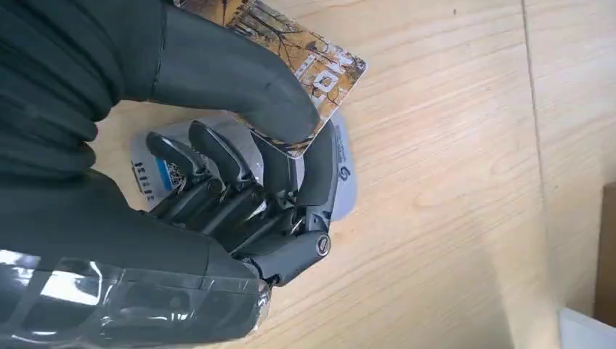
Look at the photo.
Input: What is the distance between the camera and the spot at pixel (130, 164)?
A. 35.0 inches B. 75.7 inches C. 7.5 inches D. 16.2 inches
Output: C. 7.5 inches
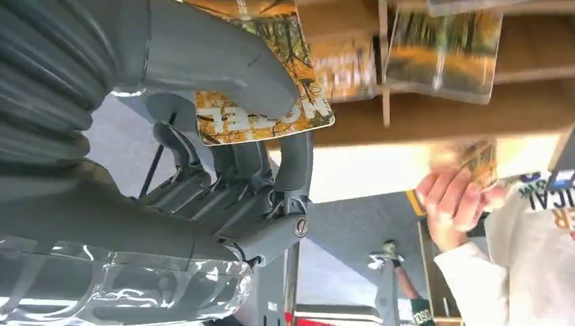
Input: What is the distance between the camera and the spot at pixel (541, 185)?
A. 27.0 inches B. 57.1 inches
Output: A. 27.0 inches
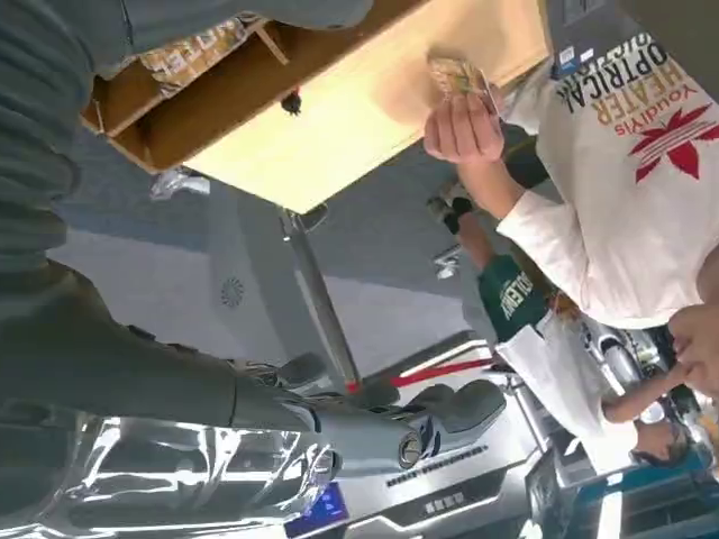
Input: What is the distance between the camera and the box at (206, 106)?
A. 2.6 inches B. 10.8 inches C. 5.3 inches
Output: B. 10.8 inches
